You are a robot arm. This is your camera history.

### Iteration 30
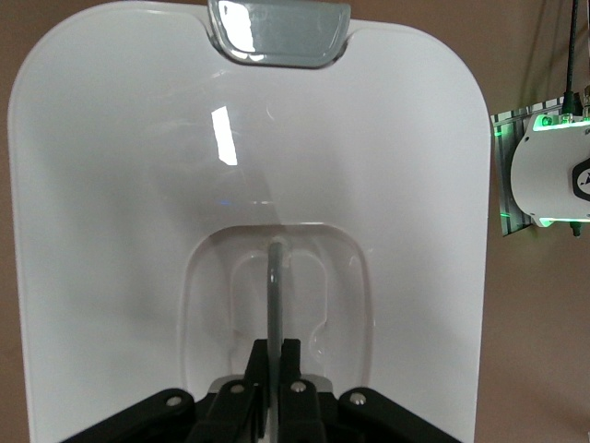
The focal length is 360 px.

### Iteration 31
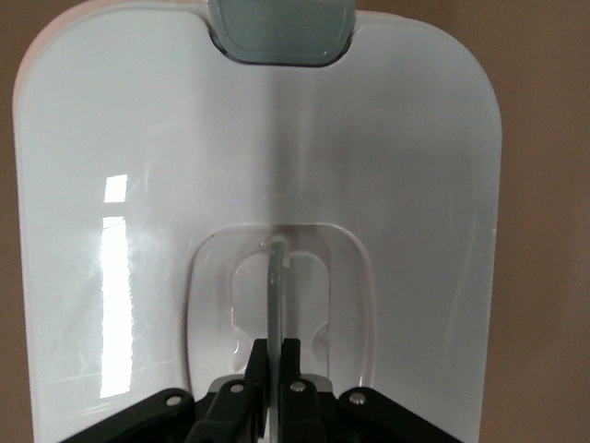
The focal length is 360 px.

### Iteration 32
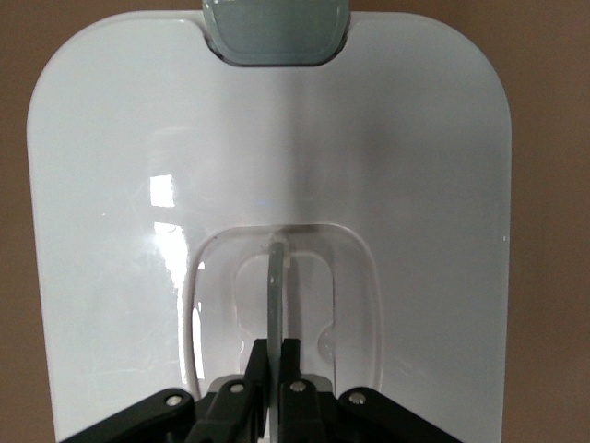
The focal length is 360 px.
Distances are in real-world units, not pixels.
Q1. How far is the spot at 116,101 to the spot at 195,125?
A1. 4.1 cm

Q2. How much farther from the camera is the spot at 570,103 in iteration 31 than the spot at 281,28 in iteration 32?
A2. 15.0 cm

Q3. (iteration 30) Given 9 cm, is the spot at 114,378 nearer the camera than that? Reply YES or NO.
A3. NO

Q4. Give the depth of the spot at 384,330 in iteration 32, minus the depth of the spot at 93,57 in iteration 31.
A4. 3.4 cm

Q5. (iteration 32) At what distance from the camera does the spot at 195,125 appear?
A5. 18.5 cm

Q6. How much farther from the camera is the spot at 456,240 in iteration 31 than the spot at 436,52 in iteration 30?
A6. 2.9 cm

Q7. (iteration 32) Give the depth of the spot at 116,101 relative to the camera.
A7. 17.9 cm

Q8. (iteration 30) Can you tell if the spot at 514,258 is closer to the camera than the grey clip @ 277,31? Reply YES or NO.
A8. NO

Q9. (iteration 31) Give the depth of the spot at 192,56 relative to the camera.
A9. 17.7 cm

